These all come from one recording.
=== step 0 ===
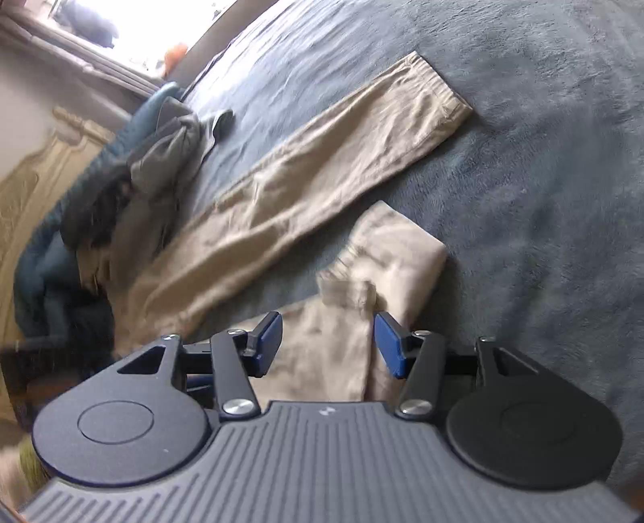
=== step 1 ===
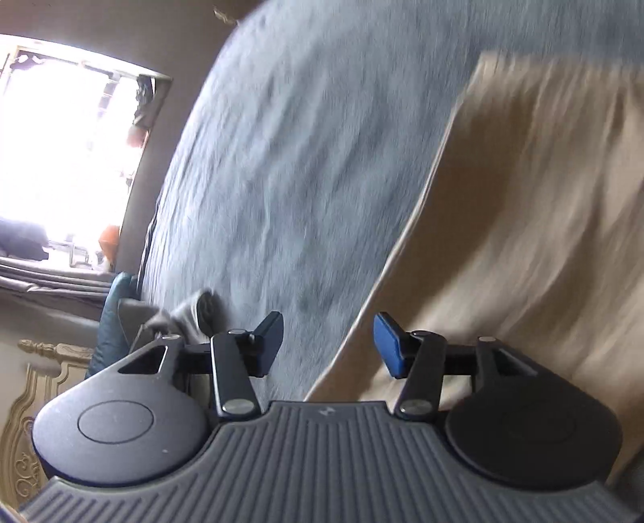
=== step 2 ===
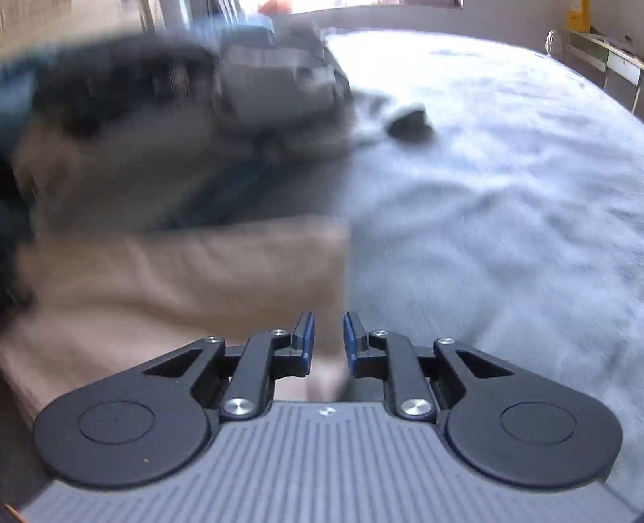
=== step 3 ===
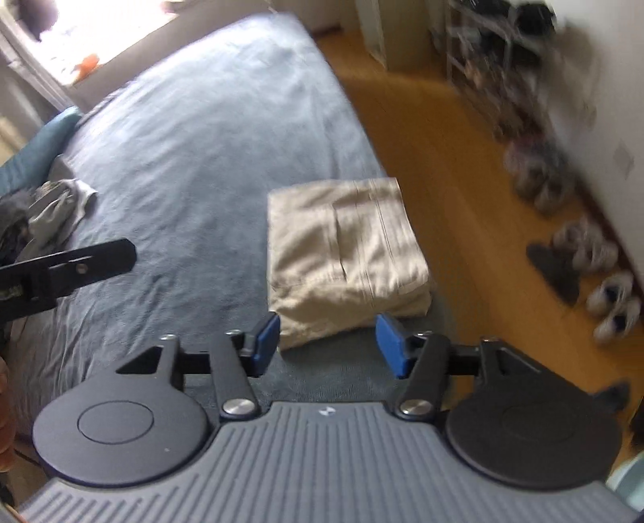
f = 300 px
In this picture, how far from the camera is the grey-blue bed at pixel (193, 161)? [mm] 654 mm
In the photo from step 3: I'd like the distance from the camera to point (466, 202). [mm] 1003 mm
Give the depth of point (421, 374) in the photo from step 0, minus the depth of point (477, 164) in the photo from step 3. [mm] -994 mm
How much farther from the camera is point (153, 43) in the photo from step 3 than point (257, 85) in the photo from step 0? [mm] 970 mm
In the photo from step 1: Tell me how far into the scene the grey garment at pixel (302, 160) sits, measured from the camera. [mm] 312 mm
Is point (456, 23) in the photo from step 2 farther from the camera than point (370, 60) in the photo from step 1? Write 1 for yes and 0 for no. 1
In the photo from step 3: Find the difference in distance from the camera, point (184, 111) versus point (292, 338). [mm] 426 mm
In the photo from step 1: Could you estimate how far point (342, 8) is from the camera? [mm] 336 mm
